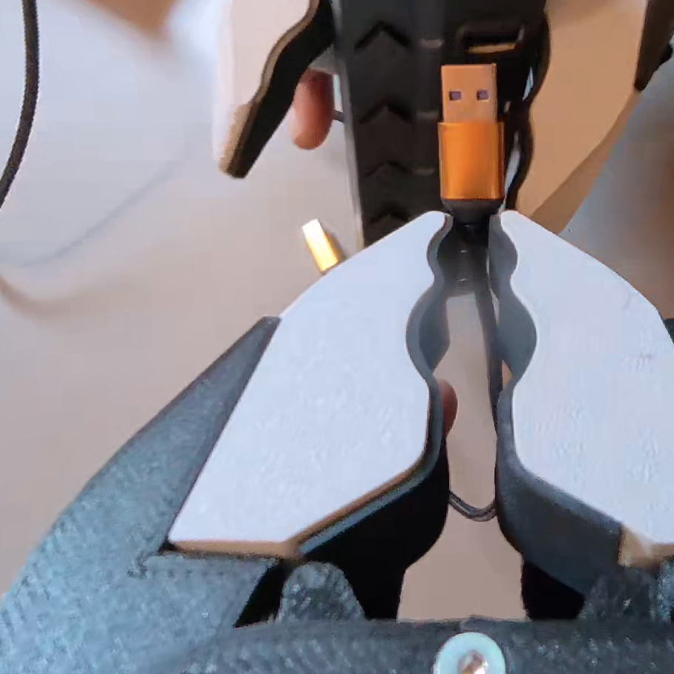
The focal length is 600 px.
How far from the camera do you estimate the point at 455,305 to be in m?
0.28

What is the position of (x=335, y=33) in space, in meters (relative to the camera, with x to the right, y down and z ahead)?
(0.000, -0.070, 0.134)

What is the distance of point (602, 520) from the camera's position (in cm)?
6.4

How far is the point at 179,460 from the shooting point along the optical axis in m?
0.08

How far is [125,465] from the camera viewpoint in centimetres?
8.1

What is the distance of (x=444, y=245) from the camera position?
11.8 cm

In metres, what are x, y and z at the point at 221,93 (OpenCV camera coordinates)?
(-0.026, -0.058, 0.145)

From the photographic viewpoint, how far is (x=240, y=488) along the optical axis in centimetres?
7.6

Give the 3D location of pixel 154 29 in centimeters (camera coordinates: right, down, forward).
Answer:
(-8.9, -15.9, 31.9)

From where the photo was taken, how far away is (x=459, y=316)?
27.5 centimetres

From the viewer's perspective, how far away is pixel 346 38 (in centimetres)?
12.6

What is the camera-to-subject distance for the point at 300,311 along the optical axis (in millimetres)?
100
